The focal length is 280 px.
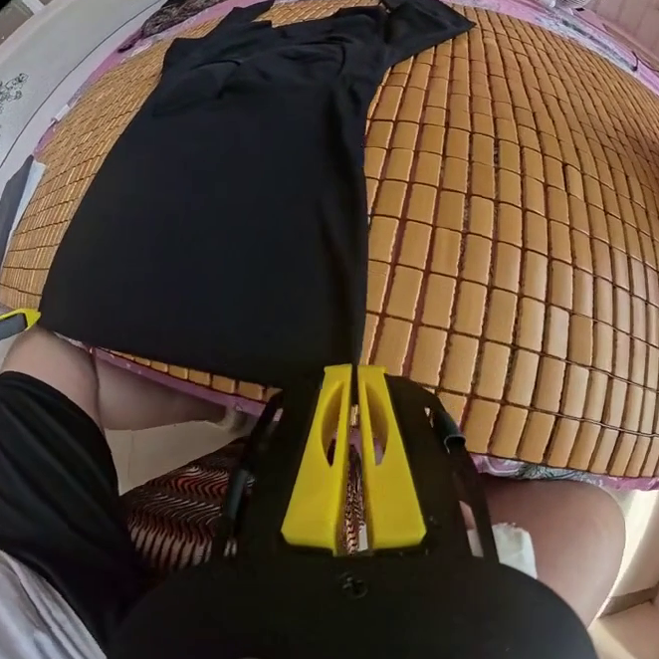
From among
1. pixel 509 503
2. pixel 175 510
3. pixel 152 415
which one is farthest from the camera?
pixel 152 415

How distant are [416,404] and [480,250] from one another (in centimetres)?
15.0

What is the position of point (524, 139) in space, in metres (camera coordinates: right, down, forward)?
(0.178, -0.190, 0.192)

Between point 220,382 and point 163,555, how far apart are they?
0.192 meters

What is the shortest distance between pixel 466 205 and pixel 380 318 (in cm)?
11.7

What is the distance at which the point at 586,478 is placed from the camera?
0.148 metres

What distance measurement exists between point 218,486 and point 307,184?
0.377 metres

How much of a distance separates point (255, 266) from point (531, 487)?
285mm

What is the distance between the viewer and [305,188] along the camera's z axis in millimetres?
207

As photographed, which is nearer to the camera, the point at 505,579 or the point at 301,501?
the point at 505,579

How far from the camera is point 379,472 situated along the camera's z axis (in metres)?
0.067

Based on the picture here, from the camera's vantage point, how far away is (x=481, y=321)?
17.1 centimetres

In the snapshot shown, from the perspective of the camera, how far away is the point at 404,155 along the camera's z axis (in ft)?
0.689

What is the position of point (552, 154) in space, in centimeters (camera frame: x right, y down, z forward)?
(20.7, -17.8, 18.4)

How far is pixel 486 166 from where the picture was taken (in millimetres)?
194

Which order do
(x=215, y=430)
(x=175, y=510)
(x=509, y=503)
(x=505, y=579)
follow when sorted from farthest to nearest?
(x=215, y=430), (x=175, y=510), (x=509, y=503), (x=505, y=579)

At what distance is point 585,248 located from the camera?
6.51 inches

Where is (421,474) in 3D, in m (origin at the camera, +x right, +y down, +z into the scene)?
(0.024, 0.038, 0.064)

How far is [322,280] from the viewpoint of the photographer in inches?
7.64

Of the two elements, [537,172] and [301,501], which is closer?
[301,501]

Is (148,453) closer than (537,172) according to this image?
No

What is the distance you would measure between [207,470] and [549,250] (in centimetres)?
52.0

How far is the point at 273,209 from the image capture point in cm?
20.3
